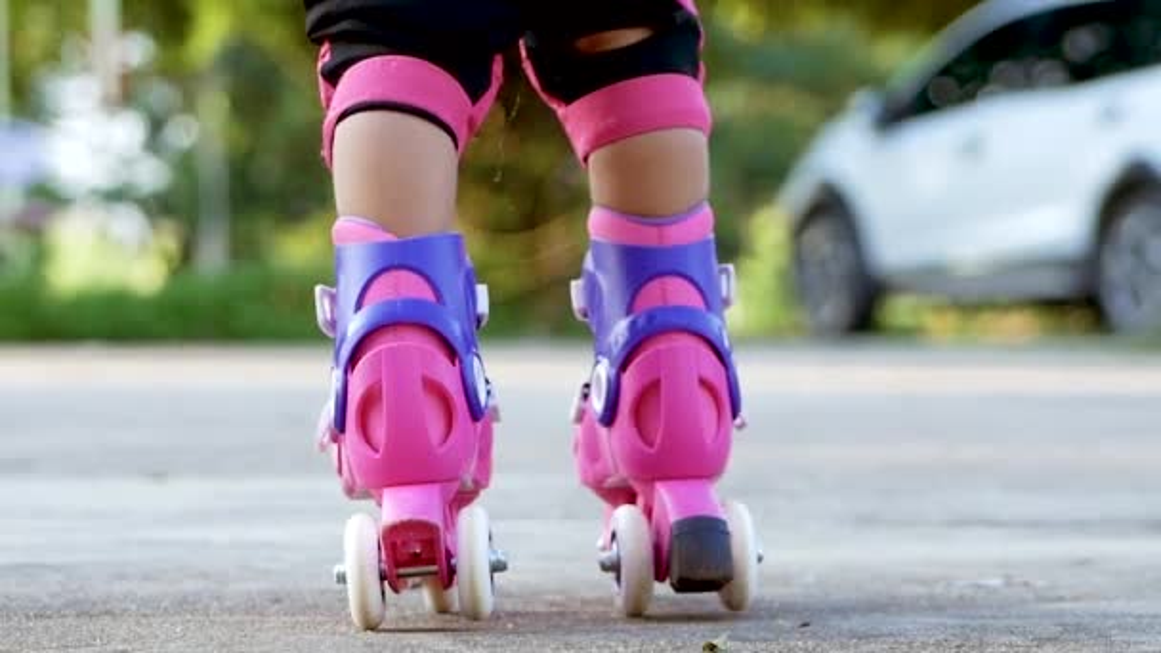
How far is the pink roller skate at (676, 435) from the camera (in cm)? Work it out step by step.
Opposite edges: (604, 208), (641, 616)
True size ≈ 38.4 cm
Size in the image = sqrt((641 - 604)^2 + (616 - 208)^2) = 410 px
Focal length ≈ 5470 px
Depth = focal length * true size / size in the image = 5470 * 38.4 / 410 = 512.3 cm
